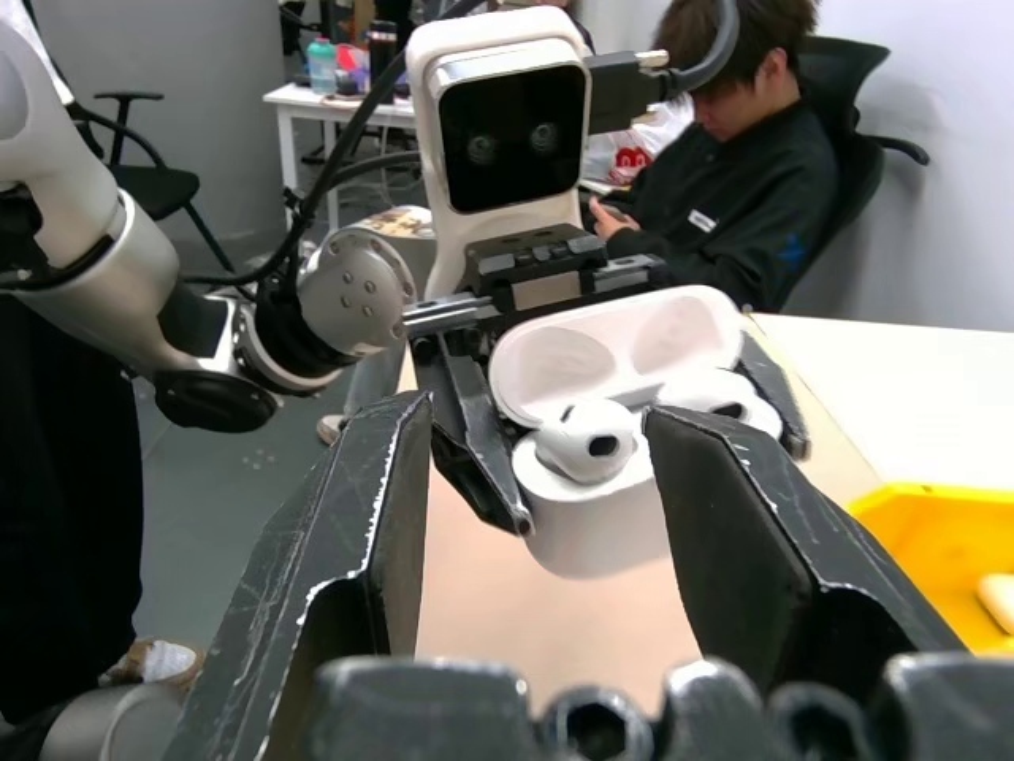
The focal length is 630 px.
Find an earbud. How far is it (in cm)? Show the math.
Position in the image: (585, 438)
Opposite edges: (569, 409), (609, 477)
Size in pixels = √((609 − 569)² + (477 − 409)²) = 79 px
Actual size ≈ 1.6 cm
Depth = focal length × actual size / size in pixels = 630 × 1.6 / 79 = 12.8 cm
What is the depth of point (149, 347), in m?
0.302
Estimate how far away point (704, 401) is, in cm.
13.4
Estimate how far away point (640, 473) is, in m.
0.123
